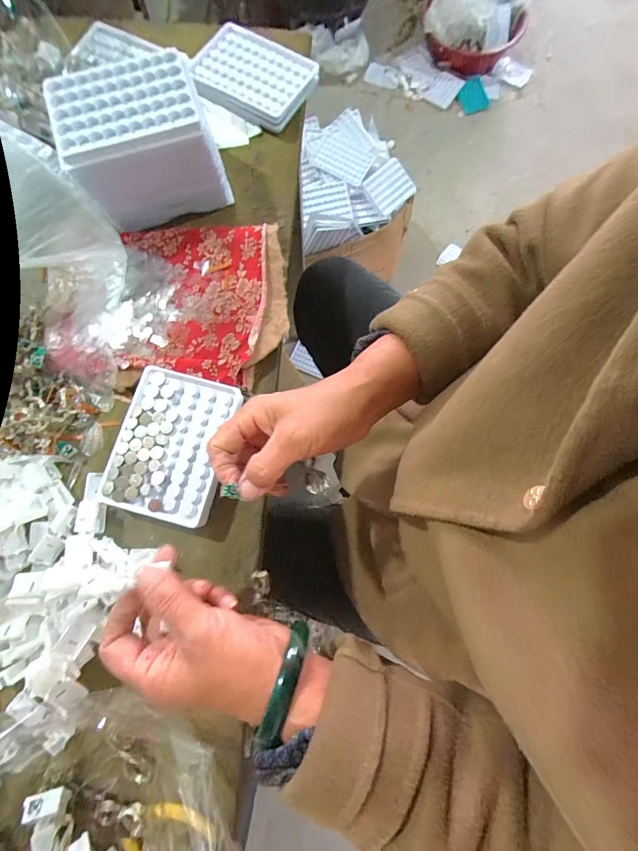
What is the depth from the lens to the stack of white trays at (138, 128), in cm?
36.3
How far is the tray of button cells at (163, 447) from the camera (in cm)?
33.9
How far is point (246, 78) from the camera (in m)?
0.427
